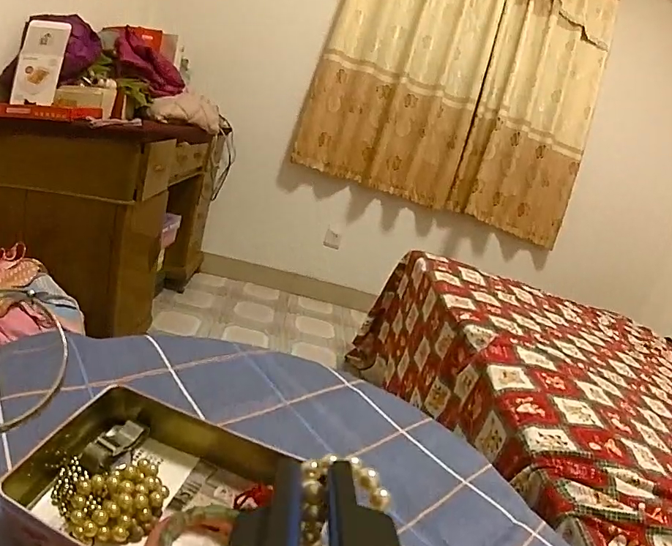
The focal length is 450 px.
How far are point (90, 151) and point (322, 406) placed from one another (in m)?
1.04

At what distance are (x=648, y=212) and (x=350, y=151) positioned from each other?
6.374 ft

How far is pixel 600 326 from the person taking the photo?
4.708ft

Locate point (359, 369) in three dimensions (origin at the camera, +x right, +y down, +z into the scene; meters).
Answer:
(0.102, 0.408, 1.866)

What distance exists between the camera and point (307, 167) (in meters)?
2.34

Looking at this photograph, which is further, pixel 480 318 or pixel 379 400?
pixel 480 318

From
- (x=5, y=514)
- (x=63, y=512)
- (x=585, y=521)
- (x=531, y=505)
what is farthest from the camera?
(x=531, y=505)

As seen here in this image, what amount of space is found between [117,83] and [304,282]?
1500 mm

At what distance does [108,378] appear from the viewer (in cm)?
39.8

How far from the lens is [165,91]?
5.013 ft

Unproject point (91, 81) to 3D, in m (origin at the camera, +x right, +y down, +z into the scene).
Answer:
(-0.771, -0.670, 1.227)

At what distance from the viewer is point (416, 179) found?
229.2cm

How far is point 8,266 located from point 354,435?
1101mm

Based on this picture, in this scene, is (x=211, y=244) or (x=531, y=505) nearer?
(x=531, y=505)

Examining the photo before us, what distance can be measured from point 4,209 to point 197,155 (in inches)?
32.89

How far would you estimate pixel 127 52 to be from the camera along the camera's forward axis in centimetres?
135.9

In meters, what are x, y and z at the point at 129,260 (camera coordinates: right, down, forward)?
(-0.620, -0.055, 1.260)

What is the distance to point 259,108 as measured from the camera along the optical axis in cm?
223.0

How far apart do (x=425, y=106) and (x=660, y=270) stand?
6.365 ft

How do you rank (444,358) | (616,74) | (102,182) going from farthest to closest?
(616,74) > (102,182) > (444,358)

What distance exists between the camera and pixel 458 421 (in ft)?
2.67

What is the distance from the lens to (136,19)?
188.3 centimetres

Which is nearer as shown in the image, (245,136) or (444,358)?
(444,358)
